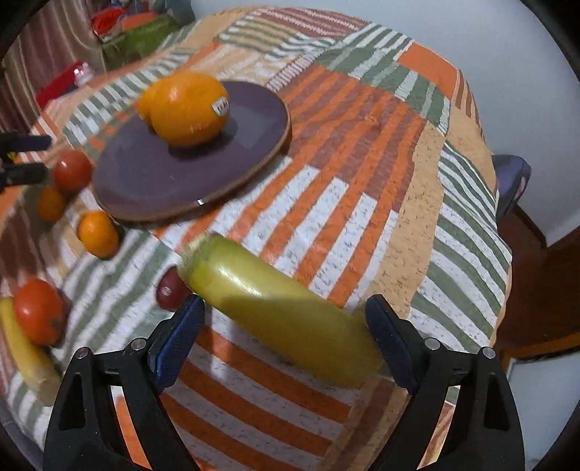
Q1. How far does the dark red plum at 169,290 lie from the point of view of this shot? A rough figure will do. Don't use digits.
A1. eleven centimetres

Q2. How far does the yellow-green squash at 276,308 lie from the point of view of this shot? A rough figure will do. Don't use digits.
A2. ten centimetres

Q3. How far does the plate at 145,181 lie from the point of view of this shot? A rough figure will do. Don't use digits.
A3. sixteen centimetres

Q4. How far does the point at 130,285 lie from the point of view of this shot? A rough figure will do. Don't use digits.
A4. twelve centimetres

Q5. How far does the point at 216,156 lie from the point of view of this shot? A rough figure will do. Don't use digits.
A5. seventeen centimetres

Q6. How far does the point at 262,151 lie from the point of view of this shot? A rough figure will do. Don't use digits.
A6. fifteen centimetres

